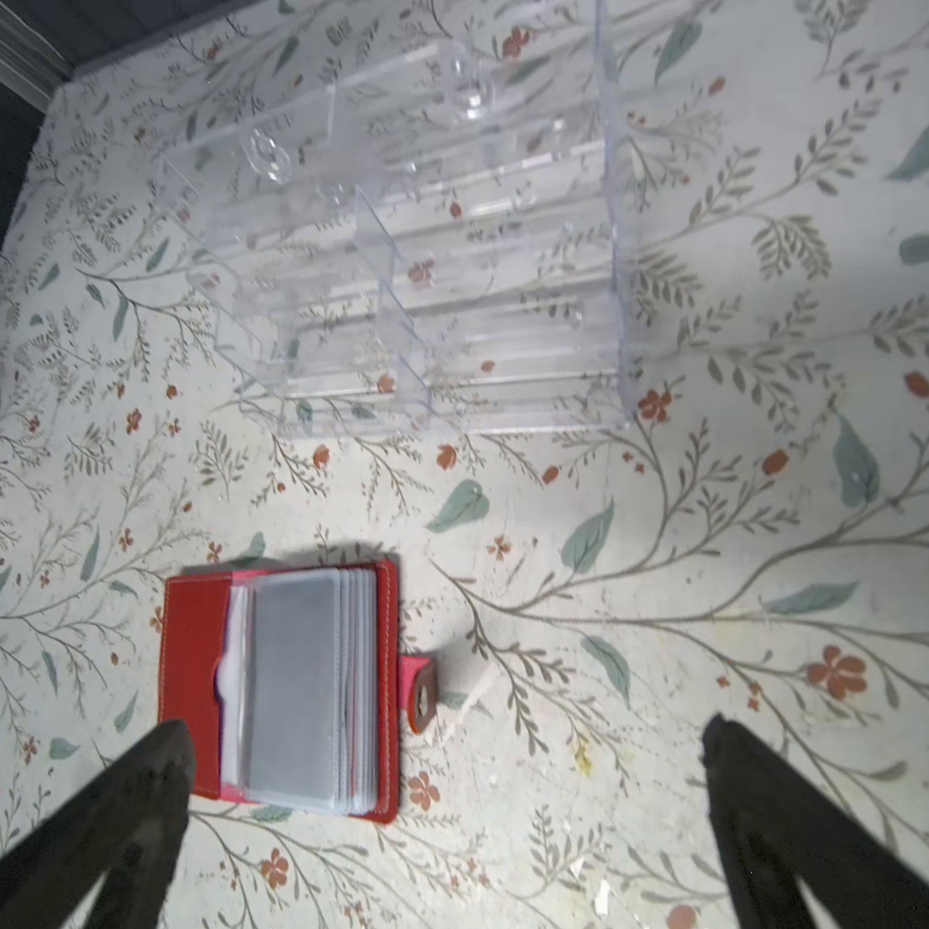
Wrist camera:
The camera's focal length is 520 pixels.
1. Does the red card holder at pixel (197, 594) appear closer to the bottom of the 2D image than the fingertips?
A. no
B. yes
A
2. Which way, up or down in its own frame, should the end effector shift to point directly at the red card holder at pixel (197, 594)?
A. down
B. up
A
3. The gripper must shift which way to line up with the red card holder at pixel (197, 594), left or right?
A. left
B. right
A
